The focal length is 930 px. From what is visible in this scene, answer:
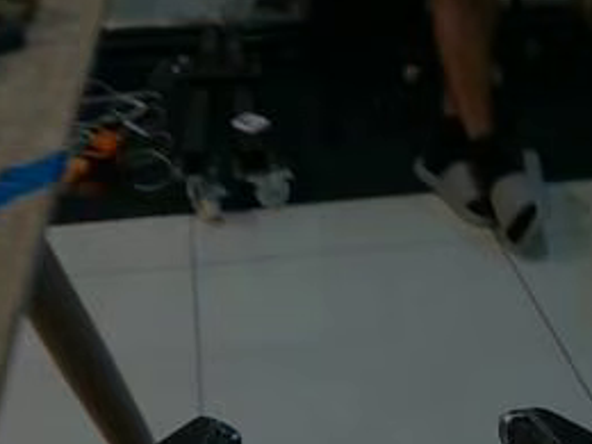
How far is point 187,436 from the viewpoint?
0.108 m

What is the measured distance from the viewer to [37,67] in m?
0.499

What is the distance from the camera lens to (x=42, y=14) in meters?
0.577

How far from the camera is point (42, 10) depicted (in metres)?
0.585

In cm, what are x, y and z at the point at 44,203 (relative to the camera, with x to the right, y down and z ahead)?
(-9.7, -0.7, 36.2)

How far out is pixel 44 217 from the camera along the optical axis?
353mm

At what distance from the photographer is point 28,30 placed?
550mm

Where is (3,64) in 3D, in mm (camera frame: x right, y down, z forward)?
(-154, -82, 503)

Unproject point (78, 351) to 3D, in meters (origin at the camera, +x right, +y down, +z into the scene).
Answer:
(-0.184, 0.110, 0.784)

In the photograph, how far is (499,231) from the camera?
1619 mm

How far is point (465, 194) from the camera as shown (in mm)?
1694

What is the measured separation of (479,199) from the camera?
1674 millimetres
